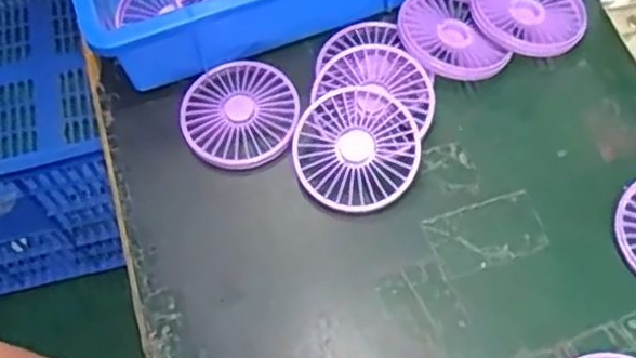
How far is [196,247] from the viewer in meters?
0.471

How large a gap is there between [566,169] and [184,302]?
278 mm

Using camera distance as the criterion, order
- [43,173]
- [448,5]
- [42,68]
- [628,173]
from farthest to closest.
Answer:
[42,68] → [43,173] → [448,5] → [628,173]

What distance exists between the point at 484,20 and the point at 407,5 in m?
0.059

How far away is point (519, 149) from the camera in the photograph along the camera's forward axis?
1.605 feet

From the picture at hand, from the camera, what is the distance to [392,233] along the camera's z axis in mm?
465

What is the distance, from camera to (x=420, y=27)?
1.684 ft

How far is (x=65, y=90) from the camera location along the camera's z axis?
1.326 meters

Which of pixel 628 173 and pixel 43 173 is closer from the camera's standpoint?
pixel 628 173

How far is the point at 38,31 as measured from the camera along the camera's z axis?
4.659 feet

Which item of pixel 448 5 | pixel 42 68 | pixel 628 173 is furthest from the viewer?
pixel 42 68

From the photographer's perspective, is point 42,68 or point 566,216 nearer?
point 566,216

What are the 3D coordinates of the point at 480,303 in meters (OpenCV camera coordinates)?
(0.105, 0.081, 0.442)

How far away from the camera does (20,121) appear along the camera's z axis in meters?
1.310

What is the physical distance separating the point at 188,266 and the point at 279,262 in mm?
63

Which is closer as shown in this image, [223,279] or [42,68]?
[223,279]

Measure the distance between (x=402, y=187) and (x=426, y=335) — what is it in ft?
0.326

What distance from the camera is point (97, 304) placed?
3.928 ft

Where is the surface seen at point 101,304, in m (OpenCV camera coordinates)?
(-0.382, 0.221, 1.198)

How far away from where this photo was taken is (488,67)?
0.491 meters

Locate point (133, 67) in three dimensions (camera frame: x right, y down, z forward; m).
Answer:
(-0.130, -0.078, 0.479)

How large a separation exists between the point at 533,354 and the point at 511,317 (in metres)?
0.026

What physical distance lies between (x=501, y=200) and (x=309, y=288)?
145 millimetres
